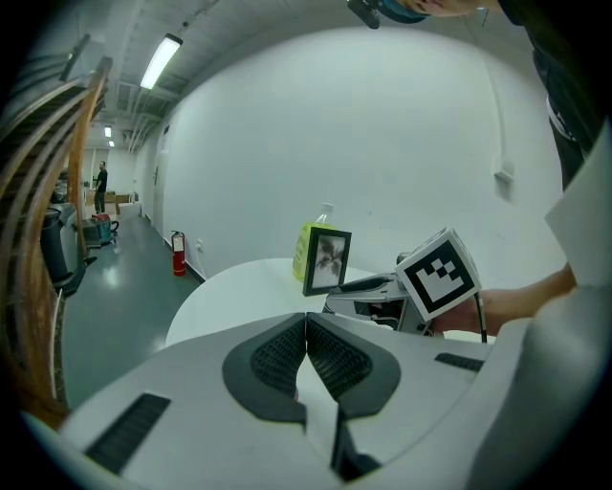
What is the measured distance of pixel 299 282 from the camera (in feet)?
1.197

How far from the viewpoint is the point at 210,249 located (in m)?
1.072

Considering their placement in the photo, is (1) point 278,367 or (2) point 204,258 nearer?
(1) point 278,367

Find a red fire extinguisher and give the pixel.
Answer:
[179, 253]

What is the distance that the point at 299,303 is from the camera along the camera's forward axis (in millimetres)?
292

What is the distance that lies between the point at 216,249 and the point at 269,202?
0.644 metres

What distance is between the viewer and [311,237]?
1.001ft

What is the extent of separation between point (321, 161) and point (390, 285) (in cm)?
59.6

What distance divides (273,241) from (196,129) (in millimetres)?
1495

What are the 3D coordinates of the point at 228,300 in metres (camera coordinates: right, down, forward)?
(-0.149, 0.111, 0.244)

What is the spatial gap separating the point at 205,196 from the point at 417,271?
1.367 meters

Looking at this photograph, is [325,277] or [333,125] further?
[333,125]

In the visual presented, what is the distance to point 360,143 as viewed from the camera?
0.508 m

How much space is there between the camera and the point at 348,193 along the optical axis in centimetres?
57.0

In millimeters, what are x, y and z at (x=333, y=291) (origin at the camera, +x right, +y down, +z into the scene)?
(44, 81, 231)

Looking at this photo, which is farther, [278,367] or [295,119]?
[295,119]

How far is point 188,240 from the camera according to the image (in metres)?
1.264

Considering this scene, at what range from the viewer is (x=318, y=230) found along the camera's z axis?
308 millimetres
